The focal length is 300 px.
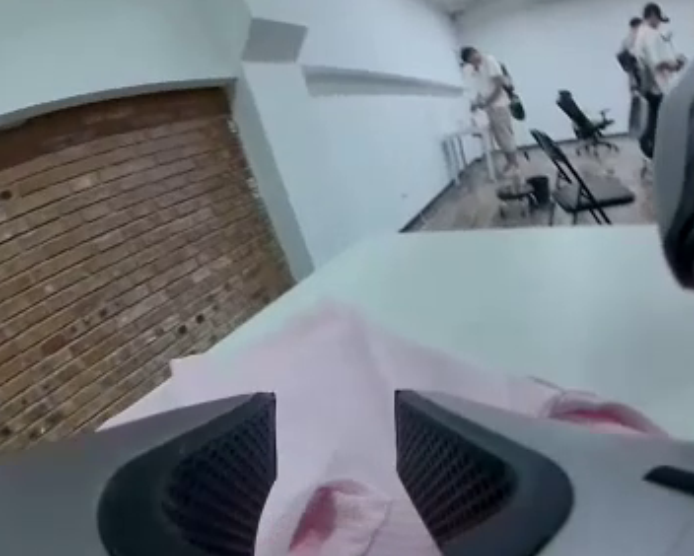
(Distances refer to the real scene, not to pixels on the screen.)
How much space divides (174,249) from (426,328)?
3.912 ft

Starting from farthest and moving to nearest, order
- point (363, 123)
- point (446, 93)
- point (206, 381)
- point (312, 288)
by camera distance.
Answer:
point (446, 93) > point (363, 123) > point (312, 288) > point (206, 381)

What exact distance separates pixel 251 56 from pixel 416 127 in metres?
2.399

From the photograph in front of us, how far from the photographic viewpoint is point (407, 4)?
2.864 metres

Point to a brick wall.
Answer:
(2,286)

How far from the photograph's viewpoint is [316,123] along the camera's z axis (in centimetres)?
151.1

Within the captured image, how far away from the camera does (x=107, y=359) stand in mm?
924

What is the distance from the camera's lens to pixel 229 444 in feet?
0.239

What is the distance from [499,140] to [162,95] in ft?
13.334

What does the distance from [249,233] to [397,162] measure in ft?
5.929

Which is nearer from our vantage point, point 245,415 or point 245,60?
point 245,415

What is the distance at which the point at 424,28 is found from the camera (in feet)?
10.698

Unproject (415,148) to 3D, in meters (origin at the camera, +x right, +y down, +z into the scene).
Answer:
(0.751, -1.401, 3.025)

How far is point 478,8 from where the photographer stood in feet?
13.170

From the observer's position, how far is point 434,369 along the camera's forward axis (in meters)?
0.202

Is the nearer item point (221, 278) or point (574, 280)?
point (574, 280)

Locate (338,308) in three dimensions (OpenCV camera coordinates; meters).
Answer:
(-0.009, 0.031, 0.302)

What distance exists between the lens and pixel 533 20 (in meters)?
3.655
